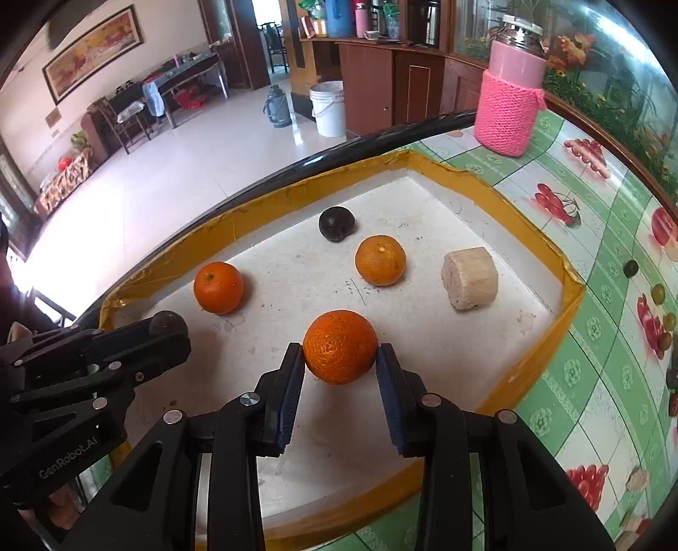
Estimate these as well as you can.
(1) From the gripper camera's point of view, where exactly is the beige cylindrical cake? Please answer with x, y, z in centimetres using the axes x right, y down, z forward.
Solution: (7.4, -0.3, 13.1)
